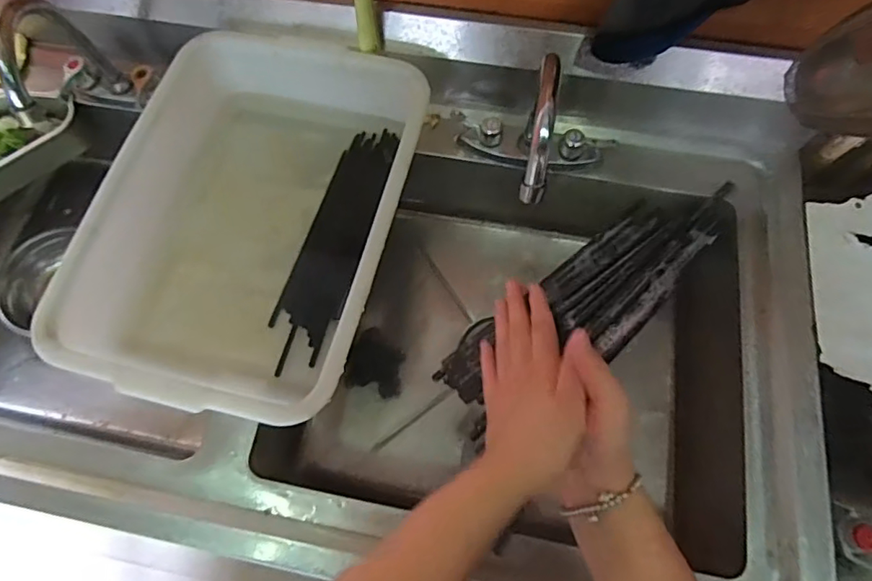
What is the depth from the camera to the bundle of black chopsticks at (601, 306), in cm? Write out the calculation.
Edge pixels: (453, 389), (734, 183)
Actual size across the view ~ 26.7 cm
Size in the image = sqrt((734 - 453)**2 + (389 - 183)**2) = 348 px
Focal length ~ 540 px
Distance = focal length * actual size / size in the image = 540 * 26.7 / 348 = 41.4 cm
